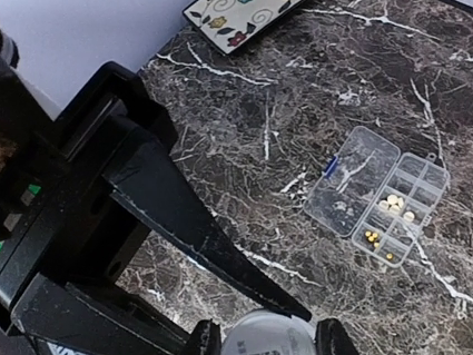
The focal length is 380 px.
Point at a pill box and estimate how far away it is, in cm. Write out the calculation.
Position in the image: (370, 169)
Opposite edges: (350, 238), (403, 153)
Span in the image = sqrt((403 - 350)^2 + (238 - 153)^2) = 100 px
True span ≈ 11.9 cm
Depth = focal length * true span / span in the image = 380 * 11.9 / 100 = 45.2 cm
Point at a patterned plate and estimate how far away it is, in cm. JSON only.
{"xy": [228, 17], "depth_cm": 69.2}
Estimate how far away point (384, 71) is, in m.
0.525
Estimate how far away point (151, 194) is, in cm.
10.7
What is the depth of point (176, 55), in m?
0.705
